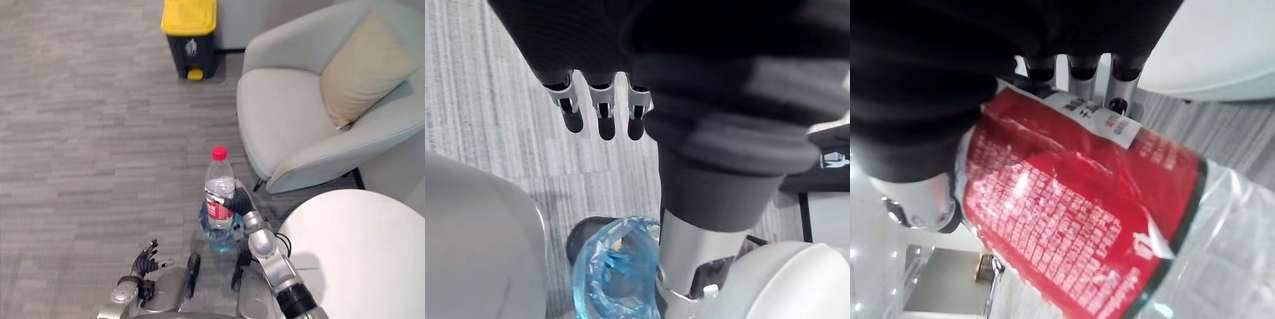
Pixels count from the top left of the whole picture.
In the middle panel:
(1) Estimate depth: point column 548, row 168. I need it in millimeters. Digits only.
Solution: 565
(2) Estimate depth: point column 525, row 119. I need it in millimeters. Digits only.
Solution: 544
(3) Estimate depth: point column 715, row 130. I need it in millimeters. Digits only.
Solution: 57
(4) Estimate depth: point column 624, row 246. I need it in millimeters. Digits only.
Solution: 538
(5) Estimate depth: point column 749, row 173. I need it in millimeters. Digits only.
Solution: 59
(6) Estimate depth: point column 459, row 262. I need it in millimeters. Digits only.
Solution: 175
